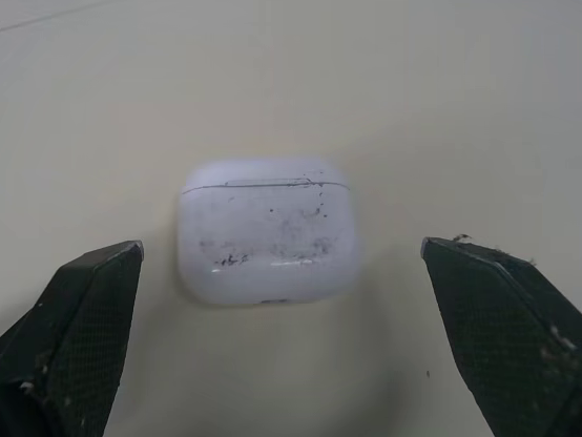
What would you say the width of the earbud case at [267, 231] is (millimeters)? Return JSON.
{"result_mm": 46}

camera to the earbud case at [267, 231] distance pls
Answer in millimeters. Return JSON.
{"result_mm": 104}

